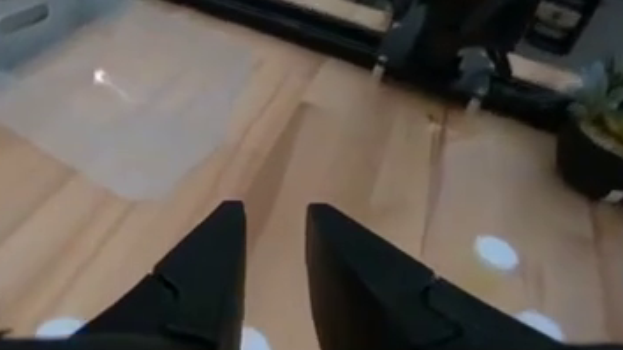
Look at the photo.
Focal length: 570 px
In the depth comparison of the spot at column 359, row 57 and the spot at column 354, row 310, the closer one is the spot at column 354, row 310.
The spot at column 465, row 141 lies at roughly 0.590 meters from the camera.
Seen from the camera, the spot at column 69, row 97 lies at a depth of 0.463 meters.
The z-distance from the camera to the spot at column 359, row 306 is 0.078 meters.
In this photo, of the spot at column 256, row 336 and the spot at column 76, row 44, the more distant one is the spot at column 76, row 44.
The 3D distance between the spot at column 359, row 306 and the spot at column 256, row 336 comes to 0.209 meters.
Measured in 3D, the distance from the spot at column 465, row 141 to the spot at column 359, row 57 is 0.155 meters.
